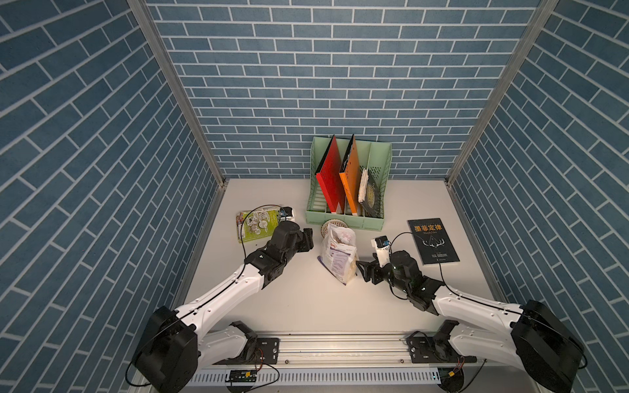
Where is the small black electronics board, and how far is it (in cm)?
(246, 375), 72.8 cm
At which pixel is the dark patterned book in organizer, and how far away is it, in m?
(373, 204), 1.016 m
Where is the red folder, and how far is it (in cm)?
(330, 178), 87.6 cm
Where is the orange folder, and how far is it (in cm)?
(351, 178), 93.5 cm
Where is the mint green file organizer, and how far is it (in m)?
(376, 155), 1.050 m
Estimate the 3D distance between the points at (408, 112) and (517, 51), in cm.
37.9
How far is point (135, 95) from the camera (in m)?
0.709
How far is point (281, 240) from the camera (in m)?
0.609
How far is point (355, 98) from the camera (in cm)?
93.6
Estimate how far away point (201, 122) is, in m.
1.018
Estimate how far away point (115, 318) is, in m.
0.636
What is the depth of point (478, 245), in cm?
105.9
